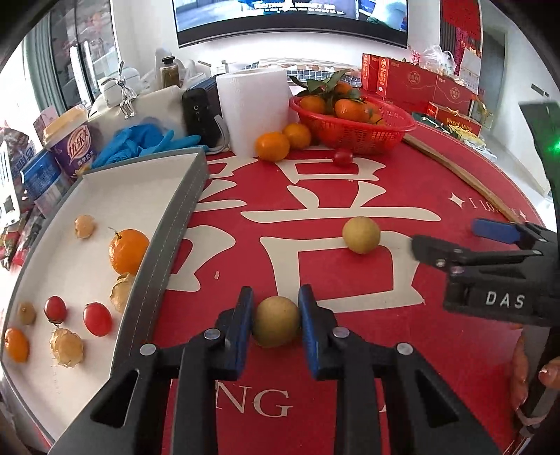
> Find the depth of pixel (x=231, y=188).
19.9cm
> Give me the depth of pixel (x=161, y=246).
12.7cm
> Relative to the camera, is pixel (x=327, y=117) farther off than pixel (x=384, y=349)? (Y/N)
Y
